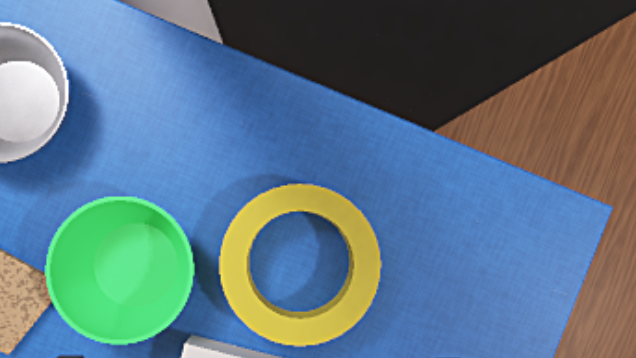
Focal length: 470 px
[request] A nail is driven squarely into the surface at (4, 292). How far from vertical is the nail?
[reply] 27°
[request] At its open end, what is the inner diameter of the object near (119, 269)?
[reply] 0.09 metres
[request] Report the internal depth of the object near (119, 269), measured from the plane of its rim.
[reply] 0.03 metres
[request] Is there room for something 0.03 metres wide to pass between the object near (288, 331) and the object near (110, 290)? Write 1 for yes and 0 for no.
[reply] 0
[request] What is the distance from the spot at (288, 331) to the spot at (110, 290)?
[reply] 0.14 metres
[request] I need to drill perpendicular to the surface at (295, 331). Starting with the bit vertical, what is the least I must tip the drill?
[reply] 0°
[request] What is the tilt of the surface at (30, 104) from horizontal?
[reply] 0°
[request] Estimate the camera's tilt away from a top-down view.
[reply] 6°
